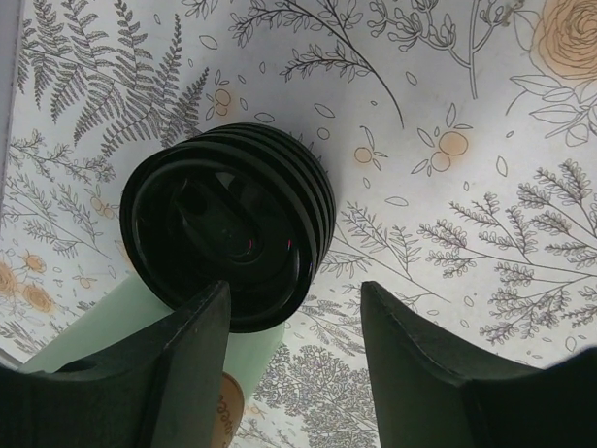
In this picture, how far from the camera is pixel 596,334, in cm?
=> 21.0 centimetres
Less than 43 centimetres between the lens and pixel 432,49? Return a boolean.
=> true
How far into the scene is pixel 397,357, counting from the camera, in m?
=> 0.093 metres
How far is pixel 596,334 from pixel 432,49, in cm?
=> 16.6 centimetres
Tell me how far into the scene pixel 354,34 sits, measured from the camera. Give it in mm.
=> 185 millimetres
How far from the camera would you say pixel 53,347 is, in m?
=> 0.186 metres
